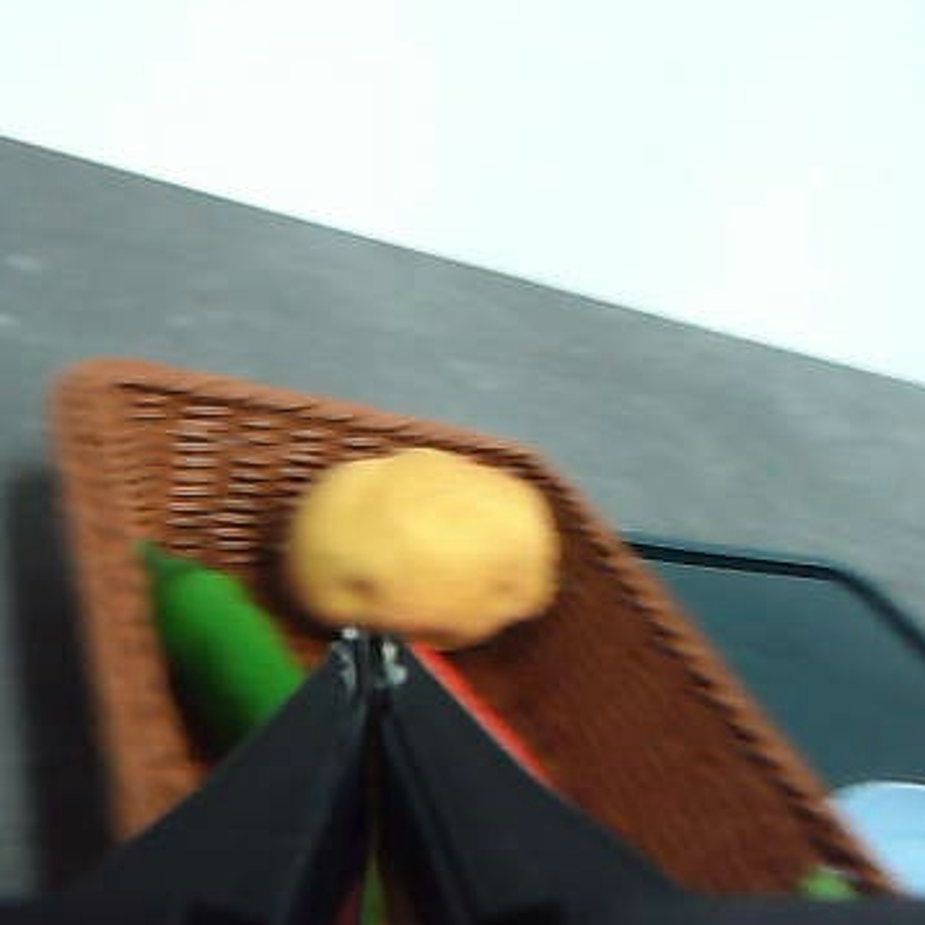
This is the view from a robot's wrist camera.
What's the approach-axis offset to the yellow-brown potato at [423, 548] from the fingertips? 0.21 m
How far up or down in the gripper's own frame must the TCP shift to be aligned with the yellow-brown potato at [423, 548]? 0.08 m down
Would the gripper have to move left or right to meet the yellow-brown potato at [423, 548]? right
